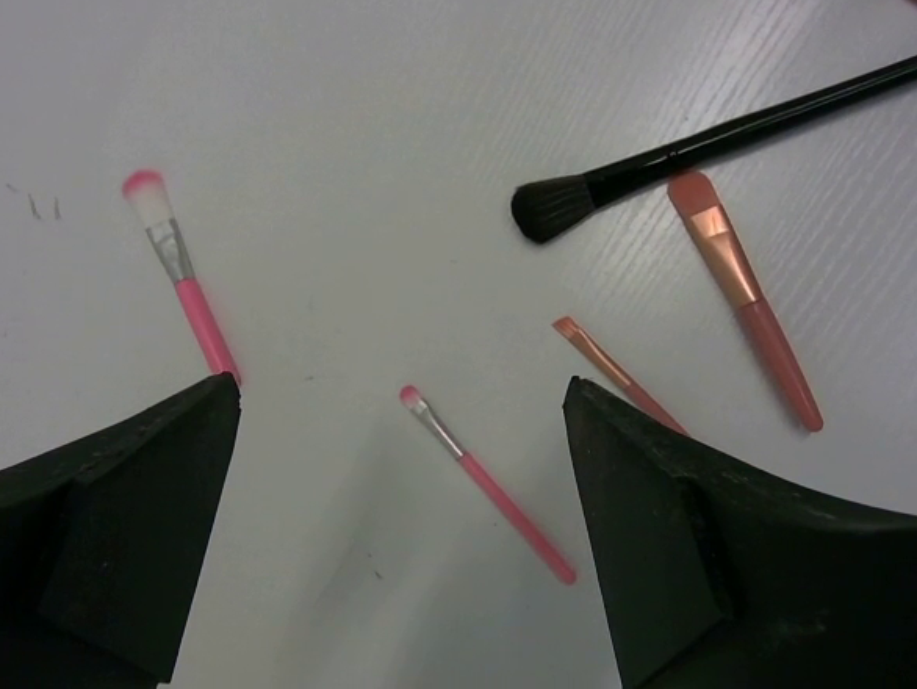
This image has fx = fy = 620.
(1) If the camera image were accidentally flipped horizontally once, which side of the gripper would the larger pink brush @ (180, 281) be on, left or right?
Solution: right
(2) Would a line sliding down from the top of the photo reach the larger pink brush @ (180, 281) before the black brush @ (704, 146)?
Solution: no
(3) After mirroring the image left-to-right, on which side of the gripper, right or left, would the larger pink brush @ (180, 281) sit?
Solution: right
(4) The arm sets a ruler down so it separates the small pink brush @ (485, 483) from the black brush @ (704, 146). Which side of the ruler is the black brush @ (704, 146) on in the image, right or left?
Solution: right
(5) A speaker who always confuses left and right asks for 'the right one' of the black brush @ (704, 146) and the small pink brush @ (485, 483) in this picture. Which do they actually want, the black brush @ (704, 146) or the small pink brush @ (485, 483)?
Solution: the small pink brush
